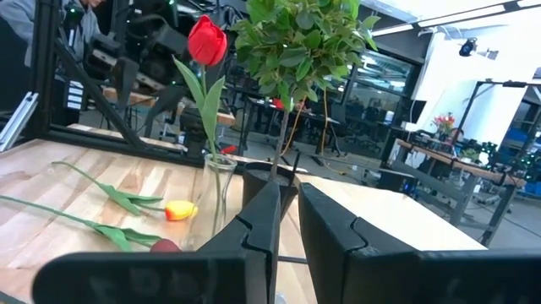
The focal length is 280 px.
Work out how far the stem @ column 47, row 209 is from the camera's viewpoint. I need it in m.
Roughly 0.406 m

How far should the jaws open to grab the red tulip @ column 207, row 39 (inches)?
Roughly 1.6 in

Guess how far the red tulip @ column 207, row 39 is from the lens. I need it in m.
Roughly 0.281 m

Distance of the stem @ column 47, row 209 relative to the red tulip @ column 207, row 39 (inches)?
Roughly 14.1 in

